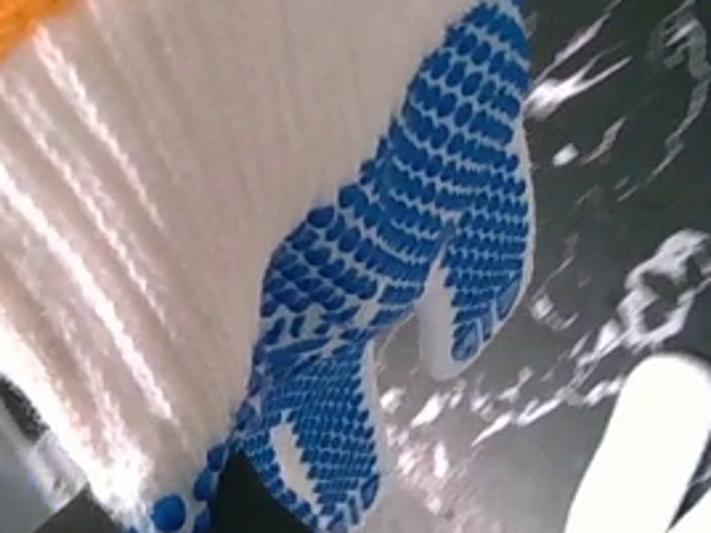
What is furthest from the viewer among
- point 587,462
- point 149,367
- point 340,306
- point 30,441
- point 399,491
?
point 30,441

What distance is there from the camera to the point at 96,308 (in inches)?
3.29

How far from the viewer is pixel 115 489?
0.089 m

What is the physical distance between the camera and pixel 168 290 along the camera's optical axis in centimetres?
8.8

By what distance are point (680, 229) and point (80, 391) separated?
1.073ft

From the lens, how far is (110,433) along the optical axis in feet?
0.286

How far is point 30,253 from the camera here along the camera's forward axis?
0.259ft

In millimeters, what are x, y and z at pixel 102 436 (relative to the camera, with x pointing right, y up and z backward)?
(-22, -15, -87)

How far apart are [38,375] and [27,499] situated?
484 millimetres

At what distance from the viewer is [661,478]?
36.5cm

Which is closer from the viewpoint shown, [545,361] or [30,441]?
[545,361]

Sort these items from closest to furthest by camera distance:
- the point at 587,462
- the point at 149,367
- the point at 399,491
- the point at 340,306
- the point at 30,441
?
1. the point at 149,367
2. the point at 340,306
3. the point at 587,462
4. the point at 399,491
5. the point at 30,441

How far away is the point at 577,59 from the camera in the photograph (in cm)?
41.2

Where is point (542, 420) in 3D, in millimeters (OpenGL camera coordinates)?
(67, -57, -396)

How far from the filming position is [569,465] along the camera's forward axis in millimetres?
388

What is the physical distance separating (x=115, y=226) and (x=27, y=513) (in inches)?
19.21

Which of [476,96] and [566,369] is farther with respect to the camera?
[566,369]

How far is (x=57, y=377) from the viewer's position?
83 mm

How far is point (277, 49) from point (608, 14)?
333 mm

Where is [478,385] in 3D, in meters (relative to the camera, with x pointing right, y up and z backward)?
(0.046, -0.046, -0.411)

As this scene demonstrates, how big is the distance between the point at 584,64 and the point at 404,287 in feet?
0.975

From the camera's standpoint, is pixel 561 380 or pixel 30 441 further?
pixel 30 441

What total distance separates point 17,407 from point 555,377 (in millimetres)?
297
